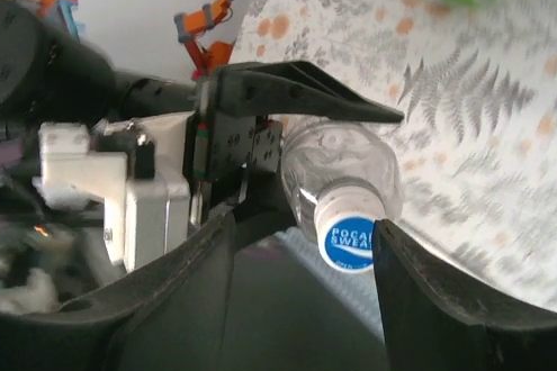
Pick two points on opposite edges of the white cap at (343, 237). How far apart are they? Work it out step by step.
True span ≈ 3.5 cm
Edge pixels: (335, 268), (357, 185)
Apparent span = √((357 - 335)² + (268 - 185)²) = 86 px
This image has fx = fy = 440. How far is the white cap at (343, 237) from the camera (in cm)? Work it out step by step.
Distance = focal length · true span / apparent span = 440 · 3.5 / 86 = 17.9 cm
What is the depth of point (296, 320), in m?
0.641
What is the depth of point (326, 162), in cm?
21.7
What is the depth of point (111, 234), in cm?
18.7
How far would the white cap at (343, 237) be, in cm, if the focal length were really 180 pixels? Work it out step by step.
Distance = focal length · true span / apparent span = 180 · 3.5 / 86 = 7.3 cm
